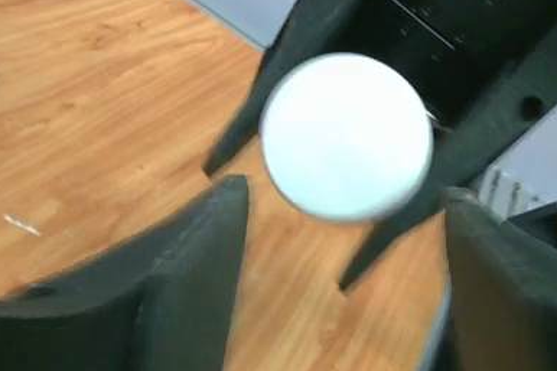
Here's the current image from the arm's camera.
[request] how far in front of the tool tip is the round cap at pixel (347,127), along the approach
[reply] 0.009 meters
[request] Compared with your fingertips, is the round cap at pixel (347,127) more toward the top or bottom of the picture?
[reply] top
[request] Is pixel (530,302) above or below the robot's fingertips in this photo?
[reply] below
